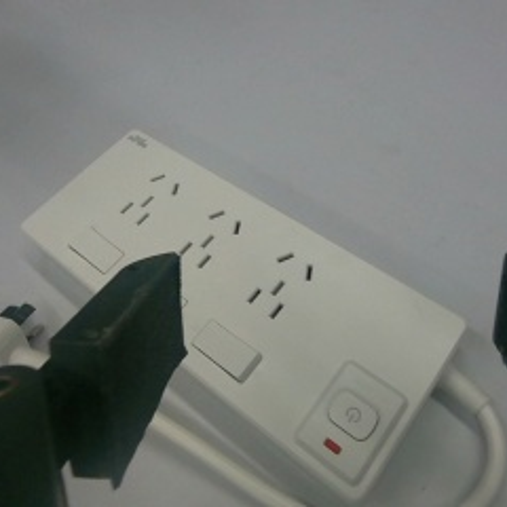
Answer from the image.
(1) For a two-finger grasp, how wide is the power button @ (351, 412)? I need it in cm.
Solution: 1.8 cm.
